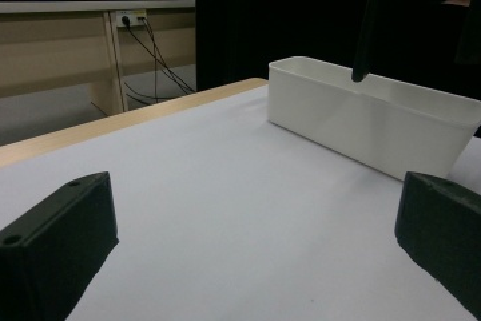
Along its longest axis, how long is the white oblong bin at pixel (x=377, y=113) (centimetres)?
25.8

